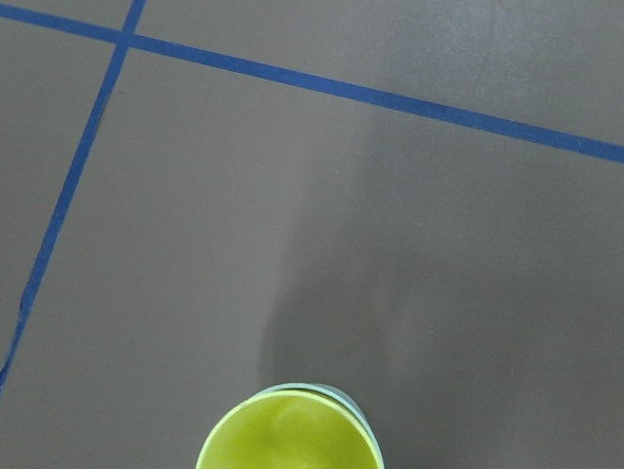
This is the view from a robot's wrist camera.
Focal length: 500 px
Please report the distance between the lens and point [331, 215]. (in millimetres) 319 millimetres
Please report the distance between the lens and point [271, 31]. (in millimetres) 342 millimetres
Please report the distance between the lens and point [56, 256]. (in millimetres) 341 millimetres
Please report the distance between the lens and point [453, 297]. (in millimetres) 302 millimetres
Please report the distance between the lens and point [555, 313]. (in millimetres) 293 millimetres
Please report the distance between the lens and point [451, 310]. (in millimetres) 301 millimetres
